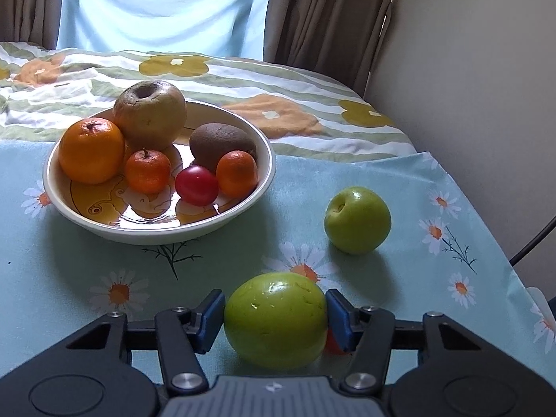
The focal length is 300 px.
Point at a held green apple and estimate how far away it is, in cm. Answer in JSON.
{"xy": [275, 319], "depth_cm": 11.7}
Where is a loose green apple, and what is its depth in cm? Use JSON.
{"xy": [357, 220], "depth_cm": 21.2}
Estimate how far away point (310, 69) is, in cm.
131.7
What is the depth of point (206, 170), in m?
0.22
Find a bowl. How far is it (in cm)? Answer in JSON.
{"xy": [158, 232], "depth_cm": 16.5}
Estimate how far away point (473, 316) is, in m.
0.21
